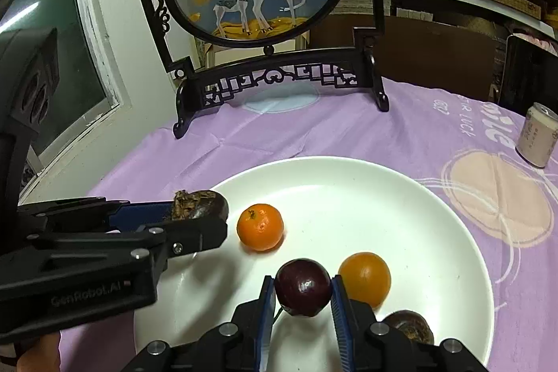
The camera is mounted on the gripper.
**Question:** to bring the white plate near (340,208) to the dark cherry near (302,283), closer to camera or farther from camera?
**Answer:** closer

**Question:** Given a maximum jaw aperture of 6 cm, is the dark cherry too wide to be grasped between the jaws? Reply YES or NO.
**Answer:** NO

**Question:** With the white plate near (340,208) as the reference, is the dark cherry down or up on screen?
**Answer:** down

